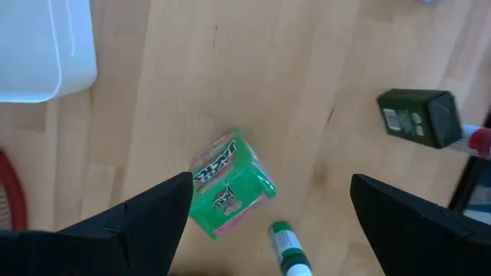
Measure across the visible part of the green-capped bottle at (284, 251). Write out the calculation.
Actual size ≈ 3.4 cm
Edges: (275, 254), (302, 246)
Size in the image = √((302 − 275)² + (254 − 246)²) = 28 px
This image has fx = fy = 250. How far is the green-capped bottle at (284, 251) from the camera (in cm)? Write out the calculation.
Distance from the camera = focal length × actual size / size in the image = 250 × 3.4 / 28 = 30.4 cm
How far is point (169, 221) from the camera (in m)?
0.083
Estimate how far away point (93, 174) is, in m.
0.304
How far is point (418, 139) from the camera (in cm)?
28.4
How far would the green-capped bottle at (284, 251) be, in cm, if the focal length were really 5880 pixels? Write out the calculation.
Distance from the camera = focal length × actual size / size in the image = 5880 × 3.4 / 28 = 714.0 cm
